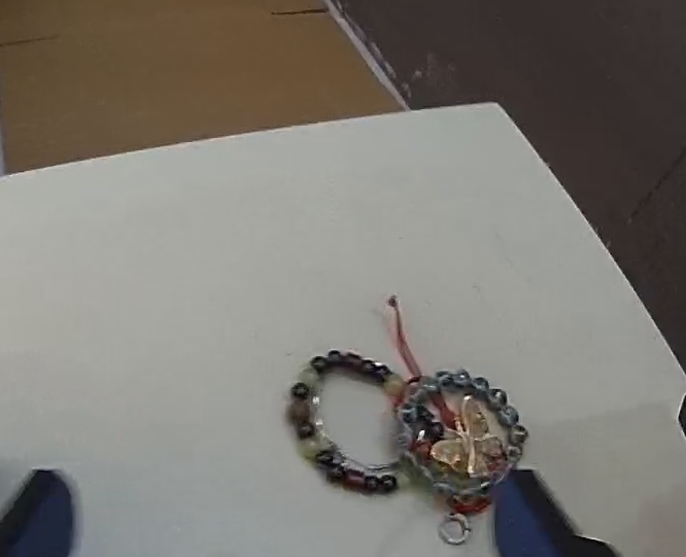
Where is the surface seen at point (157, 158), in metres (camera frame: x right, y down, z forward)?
(-0.095, -0.063, 0.315)

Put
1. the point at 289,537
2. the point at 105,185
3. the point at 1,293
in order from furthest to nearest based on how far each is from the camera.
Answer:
1. the point at 105,185
2. the point at 1,293
3. the point at 289,537

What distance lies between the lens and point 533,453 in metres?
0.276

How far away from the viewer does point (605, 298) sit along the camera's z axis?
0.343 metres

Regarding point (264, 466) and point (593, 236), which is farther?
point (593, 236)

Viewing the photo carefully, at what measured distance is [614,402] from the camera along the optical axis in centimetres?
30.4

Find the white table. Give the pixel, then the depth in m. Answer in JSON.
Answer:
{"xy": [171, 311], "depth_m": 0.268}

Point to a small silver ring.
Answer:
(455,528)

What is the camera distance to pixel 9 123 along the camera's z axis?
0.872 metres

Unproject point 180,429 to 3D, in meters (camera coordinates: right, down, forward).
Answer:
(-0.063, 0.060, 0.239)

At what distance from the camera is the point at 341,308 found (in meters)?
0.293

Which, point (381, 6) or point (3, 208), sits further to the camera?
point (381, 6)

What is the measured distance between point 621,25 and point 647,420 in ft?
1.892

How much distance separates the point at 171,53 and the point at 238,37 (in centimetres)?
14.0

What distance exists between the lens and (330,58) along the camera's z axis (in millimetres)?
1156

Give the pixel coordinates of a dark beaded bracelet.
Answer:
[339, 422]

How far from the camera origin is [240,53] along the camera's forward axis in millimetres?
1100

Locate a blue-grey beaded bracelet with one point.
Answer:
[467, 445]

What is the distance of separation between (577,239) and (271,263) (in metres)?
0.187

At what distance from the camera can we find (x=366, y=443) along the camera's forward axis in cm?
25.9

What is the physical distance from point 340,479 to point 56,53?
1.018m
